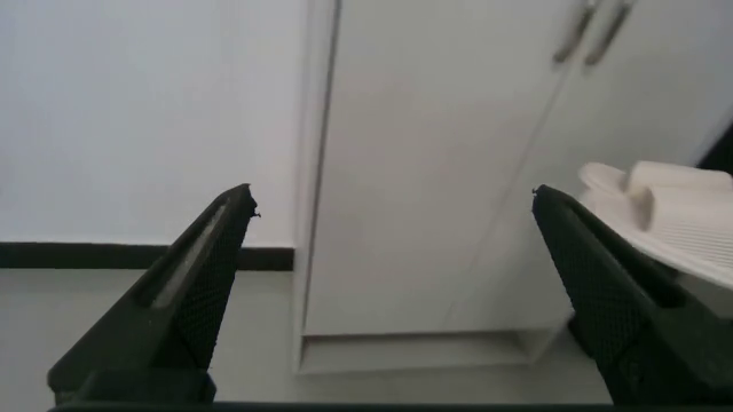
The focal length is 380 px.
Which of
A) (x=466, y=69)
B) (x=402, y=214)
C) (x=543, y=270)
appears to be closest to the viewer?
(x=466, y=69)

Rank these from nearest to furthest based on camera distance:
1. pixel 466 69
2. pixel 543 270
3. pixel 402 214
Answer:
pixel 466 69 → pixel 402 214 → pixel 543 270

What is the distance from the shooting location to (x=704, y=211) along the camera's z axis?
0.757 ft

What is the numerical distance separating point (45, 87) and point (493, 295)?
72.0cm

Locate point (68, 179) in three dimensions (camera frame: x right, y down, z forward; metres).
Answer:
(-0.481, -0.047, 0.609)

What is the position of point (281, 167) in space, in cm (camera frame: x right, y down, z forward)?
(-14.2, -7.1, 65.2)

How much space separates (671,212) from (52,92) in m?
0.728

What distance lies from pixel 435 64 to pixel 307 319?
1.253ft

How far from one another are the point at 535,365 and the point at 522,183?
467 millimetres

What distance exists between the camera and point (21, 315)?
623 mm

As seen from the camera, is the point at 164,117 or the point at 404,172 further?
the point at 164,117

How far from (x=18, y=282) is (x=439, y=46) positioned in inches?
31.68

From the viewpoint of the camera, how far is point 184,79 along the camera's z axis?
1.801 ft

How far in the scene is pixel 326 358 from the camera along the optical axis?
646 mm

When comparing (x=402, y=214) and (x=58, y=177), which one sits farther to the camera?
(x=58, y=177)

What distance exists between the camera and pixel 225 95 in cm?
56.9

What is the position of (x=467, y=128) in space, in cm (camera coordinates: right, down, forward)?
(10.7, -8.2, 38.3)

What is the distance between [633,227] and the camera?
25.4 cm

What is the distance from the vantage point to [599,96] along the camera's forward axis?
38.6 cm

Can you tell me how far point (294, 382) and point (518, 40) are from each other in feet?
1.919

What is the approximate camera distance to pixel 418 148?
38.7 cm

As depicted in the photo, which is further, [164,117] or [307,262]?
[164,117]

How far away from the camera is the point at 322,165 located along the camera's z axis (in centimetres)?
38.0
